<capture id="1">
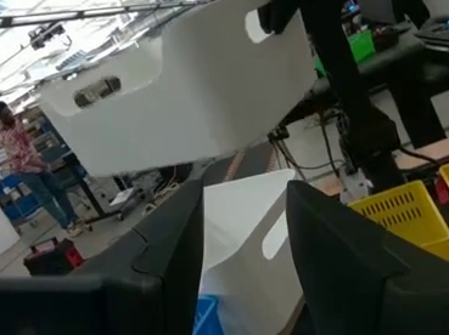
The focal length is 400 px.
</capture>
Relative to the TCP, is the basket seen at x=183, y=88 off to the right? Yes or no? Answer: no
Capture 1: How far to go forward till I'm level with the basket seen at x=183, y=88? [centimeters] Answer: 11.0 cm
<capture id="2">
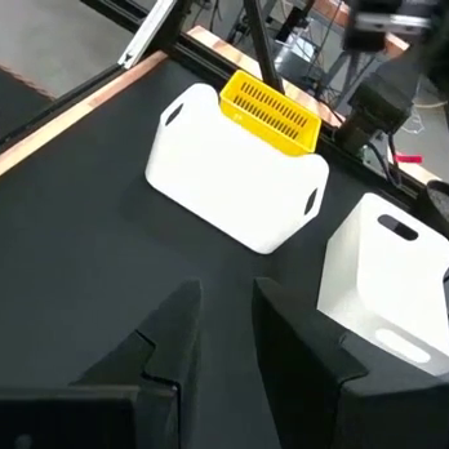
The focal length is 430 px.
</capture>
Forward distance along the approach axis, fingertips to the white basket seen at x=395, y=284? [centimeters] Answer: 30.5 cm
